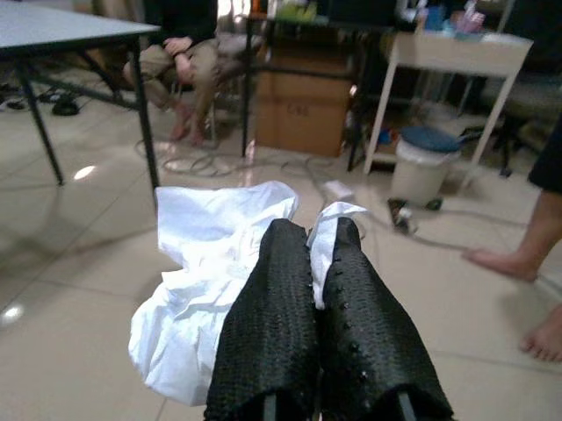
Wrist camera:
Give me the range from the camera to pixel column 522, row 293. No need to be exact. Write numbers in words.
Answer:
One hundred eighteen centimetres
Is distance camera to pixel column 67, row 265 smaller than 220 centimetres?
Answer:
Yep
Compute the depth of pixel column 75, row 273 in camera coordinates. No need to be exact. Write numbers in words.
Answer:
One hundred ten centimetres
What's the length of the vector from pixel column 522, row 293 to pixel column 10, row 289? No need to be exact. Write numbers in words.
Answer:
One hundred sixty-one centimetres
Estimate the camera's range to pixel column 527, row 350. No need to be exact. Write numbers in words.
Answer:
One hundred centimetres
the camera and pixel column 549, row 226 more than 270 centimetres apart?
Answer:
Nope
